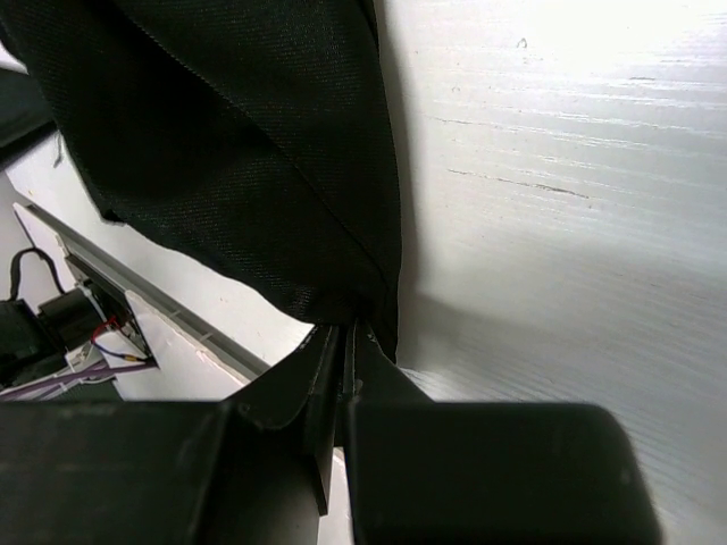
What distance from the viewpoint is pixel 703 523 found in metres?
0.130

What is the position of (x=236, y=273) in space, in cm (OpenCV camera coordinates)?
(-4.2, -0.2, 14.7)

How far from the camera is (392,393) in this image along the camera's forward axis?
85mm

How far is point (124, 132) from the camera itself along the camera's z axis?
152 mm

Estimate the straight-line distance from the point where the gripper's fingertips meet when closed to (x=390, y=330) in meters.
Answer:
0.023

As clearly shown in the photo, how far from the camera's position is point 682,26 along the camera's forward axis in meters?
0.081

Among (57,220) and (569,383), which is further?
(57,220)

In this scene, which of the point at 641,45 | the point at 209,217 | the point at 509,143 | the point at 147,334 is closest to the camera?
the point at 641,45

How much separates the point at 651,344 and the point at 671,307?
0.50 inches

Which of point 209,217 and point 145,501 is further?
point 209,217

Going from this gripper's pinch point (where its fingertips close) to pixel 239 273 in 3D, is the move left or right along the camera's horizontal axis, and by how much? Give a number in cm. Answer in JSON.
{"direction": "left", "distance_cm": 3.5}

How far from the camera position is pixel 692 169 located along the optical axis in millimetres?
90

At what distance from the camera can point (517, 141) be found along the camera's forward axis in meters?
0.111

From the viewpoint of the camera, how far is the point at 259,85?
124mm

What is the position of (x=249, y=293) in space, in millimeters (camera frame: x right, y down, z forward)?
(-68, 8, 263)

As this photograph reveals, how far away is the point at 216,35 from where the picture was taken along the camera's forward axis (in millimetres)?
123

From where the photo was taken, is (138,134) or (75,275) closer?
(138,134)

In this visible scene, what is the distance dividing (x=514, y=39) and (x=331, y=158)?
0.184 ft

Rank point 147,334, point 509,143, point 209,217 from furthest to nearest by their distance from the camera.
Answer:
point 147,334 > point 209,217 > point 509,143

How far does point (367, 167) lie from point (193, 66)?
0.058 metres

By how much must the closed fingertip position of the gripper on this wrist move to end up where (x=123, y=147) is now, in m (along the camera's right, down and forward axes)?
(-0.077, -0.063, 0.004)

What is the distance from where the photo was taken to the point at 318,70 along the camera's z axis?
0.395 ft

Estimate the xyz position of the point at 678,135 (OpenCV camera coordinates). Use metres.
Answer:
(0.064, -0.029, 0.089)

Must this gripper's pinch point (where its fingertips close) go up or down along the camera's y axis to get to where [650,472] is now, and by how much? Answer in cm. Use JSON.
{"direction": "down", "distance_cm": 4.2}

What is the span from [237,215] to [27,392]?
1.440ft

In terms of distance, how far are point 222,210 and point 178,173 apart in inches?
1.02

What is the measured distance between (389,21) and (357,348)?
0.086 metres
